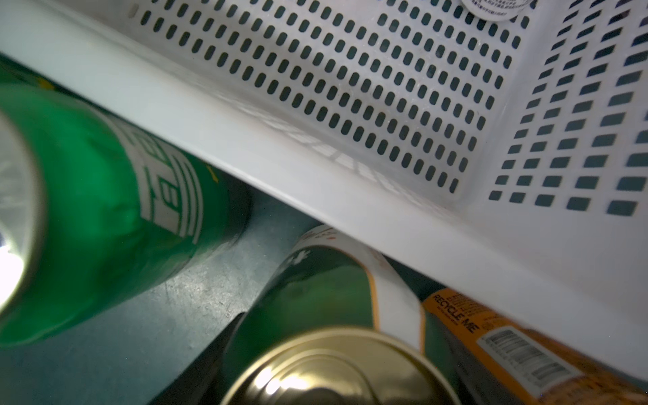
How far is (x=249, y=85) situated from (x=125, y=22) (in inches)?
3.72

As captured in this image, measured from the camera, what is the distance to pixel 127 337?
156mm

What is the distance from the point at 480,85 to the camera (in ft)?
0.562

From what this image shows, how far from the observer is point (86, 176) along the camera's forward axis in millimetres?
53

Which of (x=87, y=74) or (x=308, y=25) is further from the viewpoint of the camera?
(x=308, y=25)

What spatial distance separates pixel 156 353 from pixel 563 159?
0.273 metres

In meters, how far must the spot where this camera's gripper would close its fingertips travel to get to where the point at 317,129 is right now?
0.119

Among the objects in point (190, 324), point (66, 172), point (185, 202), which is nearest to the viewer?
point (66, 172)

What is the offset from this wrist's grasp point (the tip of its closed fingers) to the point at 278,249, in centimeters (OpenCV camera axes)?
(-3.7, -1.6, 6.8)

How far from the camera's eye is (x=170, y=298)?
0.158m

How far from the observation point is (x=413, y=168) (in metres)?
0.167

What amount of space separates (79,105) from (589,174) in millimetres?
195

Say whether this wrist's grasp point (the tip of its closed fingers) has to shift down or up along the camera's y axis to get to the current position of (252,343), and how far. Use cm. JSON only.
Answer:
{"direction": "up", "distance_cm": 1.6}

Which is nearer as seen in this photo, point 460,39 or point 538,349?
point 538,349

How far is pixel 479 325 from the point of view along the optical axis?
0.364ft

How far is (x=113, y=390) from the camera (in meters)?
0.154

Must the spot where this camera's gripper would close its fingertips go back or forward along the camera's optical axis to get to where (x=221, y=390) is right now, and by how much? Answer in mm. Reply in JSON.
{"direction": "back", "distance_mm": 40}

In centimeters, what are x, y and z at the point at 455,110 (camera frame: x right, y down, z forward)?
(9.5, -6.2, 17.2)

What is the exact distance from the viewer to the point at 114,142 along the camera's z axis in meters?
0.061

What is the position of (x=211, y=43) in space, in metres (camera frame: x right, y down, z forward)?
(-0.085, -0.103, 0.162)

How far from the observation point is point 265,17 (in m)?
0.165

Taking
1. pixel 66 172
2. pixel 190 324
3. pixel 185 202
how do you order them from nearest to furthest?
pixel 66 172 → pixel 185 202 → pixel 190 324

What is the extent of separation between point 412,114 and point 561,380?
0.501 ft

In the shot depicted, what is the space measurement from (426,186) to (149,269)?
0.528ft

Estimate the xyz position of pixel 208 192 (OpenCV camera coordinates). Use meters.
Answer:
(-0.055, -0.002, 0.102)
